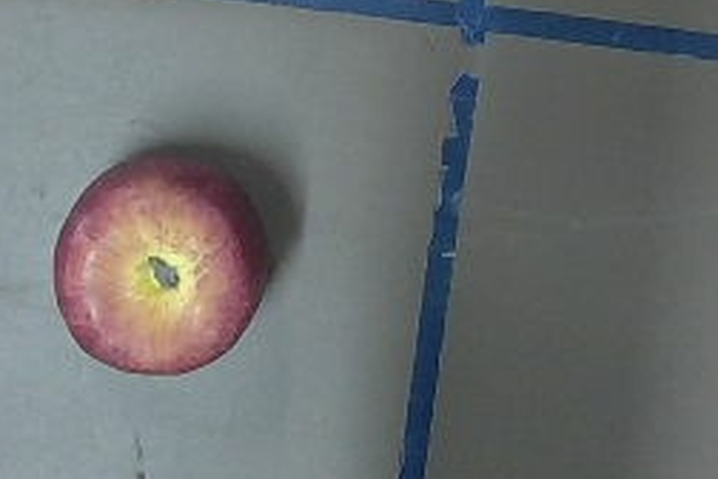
Quick check: width of the red apple? In metres, please. Answer: 0.070 m
What distance separates the red apple from the camera? In metres, please. Answer: 0.435 m
